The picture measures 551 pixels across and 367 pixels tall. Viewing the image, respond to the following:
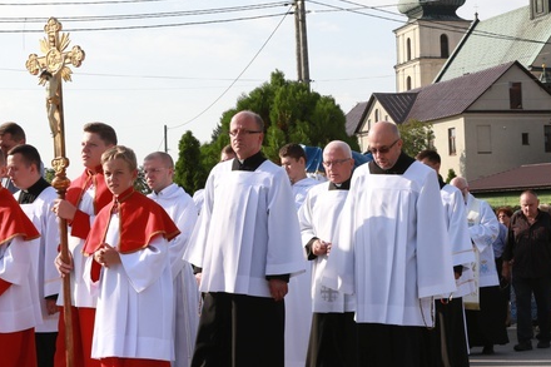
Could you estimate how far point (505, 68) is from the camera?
7253 centimetres

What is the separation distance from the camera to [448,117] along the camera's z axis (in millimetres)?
74430

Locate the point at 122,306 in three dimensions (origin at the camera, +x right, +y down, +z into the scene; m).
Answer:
(-1.01, 0.81, 7.15)

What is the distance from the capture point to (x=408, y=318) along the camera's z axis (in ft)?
26.3

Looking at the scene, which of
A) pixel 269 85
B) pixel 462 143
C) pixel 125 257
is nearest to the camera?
pixel 125 257

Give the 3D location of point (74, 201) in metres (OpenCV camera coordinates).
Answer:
(-1.46, 0.13, 7.87)

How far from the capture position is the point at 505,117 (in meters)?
72.8

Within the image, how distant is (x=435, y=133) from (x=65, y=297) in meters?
70.2

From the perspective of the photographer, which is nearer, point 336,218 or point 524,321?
point 336,218

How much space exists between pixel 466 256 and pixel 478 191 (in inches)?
2030

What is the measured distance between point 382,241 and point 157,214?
1.91 metres

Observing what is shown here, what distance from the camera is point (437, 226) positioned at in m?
8.15

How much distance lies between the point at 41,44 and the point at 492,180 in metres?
56.5

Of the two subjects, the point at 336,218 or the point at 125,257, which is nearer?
the point at 125,257

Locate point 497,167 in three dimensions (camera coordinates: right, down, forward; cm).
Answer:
(1507, -110, 7227)

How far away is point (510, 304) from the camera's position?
1582 centimetres

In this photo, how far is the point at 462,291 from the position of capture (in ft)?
37.4

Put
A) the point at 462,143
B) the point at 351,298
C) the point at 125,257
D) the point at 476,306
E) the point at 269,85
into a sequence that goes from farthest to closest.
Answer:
the point at 462,143, the point at 269,85, the point at 476,306, the point at 351,298, the point at 125,257

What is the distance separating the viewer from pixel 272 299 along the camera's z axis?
8084 mm

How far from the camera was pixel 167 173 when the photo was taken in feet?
29.5

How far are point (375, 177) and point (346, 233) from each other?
59 centimetres

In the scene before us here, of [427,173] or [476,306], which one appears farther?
[476,306]

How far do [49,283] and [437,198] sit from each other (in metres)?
3.02
